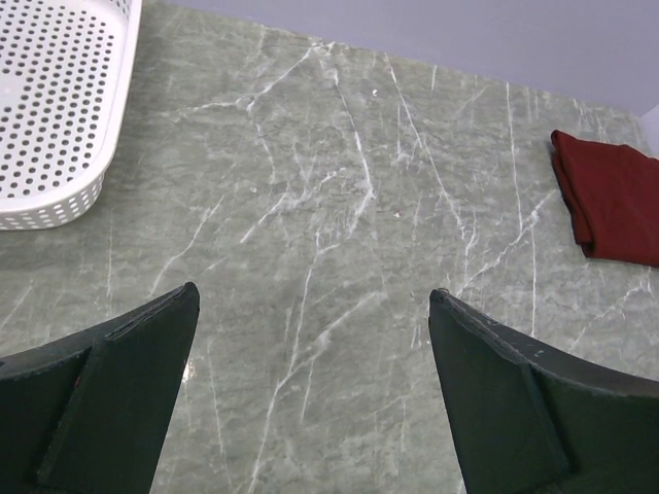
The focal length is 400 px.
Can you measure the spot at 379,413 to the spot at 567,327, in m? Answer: As the crow flies, the spot at 379,413 to the spot at 567,327 is 0.296m.
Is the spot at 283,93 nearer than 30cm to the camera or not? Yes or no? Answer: no
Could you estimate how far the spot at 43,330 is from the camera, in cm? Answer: The spot at 43,330 appears at a camera distance of 33.0cm.
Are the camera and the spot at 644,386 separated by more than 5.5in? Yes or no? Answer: no
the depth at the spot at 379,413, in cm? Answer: Measured from the camera, the spot at 379,413 is 39.4cm away.
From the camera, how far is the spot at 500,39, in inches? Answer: The range from the camera to the spot at 500,39 is 24.8in.
